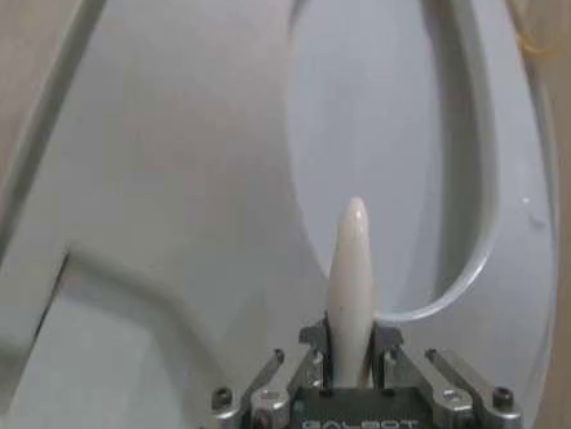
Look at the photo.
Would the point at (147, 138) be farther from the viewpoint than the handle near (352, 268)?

Yep.

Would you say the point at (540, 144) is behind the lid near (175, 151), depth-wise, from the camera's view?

Yep.

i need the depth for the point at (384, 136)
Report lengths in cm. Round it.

Maybe 37 cm.

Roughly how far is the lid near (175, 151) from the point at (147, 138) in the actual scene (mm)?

~14 mm

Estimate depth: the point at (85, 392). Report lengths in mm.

Estimated at 237 mm.

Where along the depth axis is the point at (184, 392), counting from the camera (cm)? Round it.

Maybe 26 cm.

